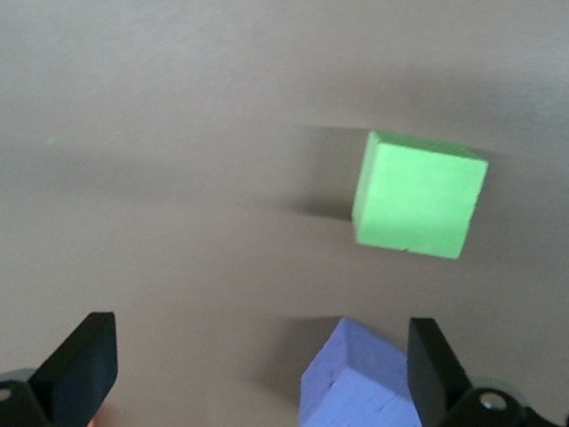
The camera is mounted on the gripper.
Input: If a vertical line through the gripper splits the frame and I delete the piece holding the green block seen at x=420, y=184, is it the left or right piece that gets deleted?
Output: right
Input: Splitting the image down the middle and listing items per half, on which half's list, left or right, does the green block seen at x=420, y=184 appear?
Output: right
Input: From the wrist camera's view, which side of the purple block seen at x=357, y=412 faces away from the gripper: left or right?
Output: right
